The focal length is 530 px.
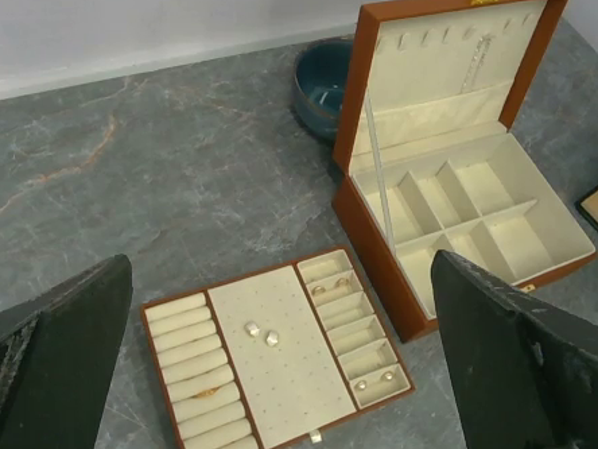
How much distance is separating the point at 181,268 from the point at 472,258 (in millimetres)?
318

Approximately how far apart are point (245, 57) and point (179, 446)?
470 mm

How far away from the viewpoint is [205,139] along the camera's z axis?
0.603 meters

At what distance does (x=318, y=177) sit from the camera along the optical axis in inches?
24.08

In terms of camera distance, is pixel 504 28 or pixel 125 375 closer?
pixel 125 375

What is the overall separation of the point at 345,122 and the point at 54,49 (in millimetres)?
340

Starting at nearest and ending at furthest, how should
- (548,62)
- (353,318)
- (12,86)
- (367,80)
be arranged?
(367,80), (353,318), (12,86), (548,62)

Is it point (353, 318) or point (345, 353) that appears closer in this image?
point (345, 353)

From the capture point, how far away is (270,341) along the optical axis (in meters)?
0.481

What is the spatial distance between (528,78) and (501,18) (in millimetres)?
98

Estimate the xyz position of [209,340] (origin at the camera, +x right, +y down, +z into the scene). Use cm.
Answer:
(-8.0, 10.3, 47.4)

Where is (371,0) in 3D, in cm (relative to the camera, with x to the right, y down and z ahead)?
(10.5, -32.6, 75.6)

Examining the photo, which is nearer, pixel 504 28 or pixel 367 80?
pixel 367 80

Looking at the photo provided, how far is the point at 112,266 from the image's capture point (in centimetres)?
13.4

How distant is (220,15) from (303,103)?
0.168 m

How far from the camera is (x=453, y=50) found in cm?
51.6

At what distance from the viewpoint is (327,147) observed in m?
0.636

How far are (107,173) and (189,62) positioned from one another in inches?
7.59

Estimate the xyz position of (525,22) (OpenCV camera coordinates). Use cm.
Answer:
(23.4, -20.8, 53.7)

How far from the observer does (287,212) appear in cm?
58.0

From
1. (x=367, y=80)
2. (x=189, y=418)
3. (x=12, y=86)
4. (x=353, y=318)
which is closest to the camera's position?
(x=189, y=418)

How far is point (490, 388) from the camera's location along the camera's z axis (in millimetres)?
109

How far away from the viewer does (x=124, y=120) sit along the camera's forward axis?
0.591m
